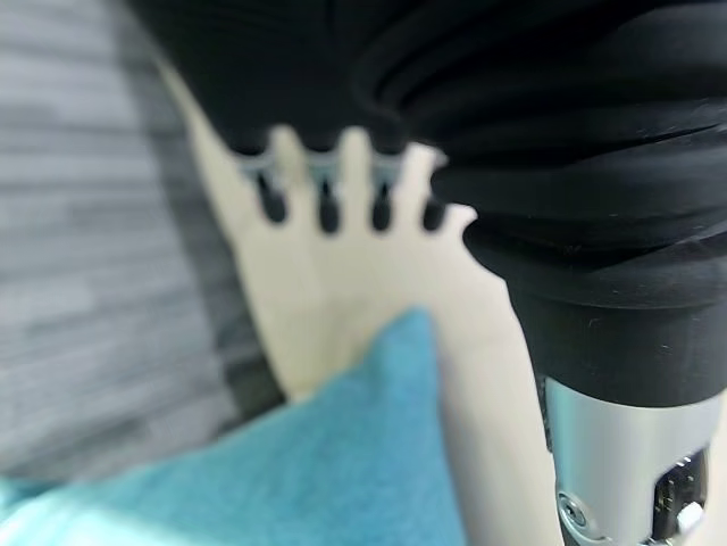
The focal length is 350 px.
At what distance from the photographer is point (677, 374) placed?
0.070 meters

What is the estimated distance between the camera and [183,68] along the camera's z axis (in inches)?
3.09

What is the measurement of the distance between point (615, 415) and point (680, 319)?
1.07 inches

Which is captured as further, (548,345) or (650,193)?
(548,345)

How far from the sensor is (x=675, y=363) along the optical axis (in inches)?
2.73

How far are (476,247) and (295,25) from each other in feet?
0.184

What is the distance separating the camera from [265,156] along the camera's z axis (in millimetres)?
115

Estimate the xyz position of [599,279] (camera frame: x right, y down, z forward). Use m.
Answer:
(0.039, -0.002, 0.061)

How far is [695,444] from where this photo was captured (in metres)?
0.079

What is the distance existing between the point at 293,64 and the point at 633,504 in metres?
0.131

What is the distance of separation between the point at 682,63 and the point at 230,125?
9.5cm

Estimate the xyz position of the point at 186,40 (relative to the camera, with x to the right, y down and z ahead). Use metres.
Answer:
(-0.036, -0.050, 0.070)

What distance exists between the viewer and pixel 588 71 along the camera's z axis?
0.048m

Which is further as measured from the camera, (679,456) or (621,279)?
(679,456)

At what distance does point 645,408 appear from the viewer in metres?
0.076

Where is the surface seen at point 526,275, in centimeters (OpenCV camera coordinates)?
(3.1, -0.4, 7.1)

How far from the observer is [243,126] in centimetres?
9.7

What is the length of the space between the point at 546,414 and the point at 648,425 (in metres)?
0.023

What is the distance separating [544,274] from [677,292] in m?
0.020

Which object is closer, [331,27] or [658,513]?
[331,27]

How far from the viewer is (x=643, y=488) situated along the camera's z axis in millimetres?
86
